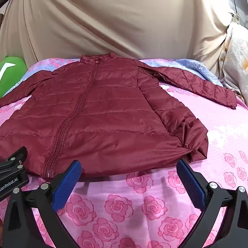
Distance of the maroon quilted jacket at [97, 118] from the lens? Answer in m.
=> I'd say 0.210 meters.
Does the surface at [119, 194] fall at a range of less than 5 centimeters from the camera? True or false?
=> False
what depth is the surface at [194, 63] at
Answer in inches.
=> About 19.5 inches from the camera.
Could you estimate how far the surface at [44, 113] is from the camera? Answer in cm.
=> Maybe 23.2 centimeters.
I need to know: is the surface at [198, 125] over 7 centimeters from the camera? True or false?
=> True
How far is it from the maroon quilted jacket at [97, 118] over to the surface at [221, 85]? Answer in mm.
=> They're about 645 millimeters apart.
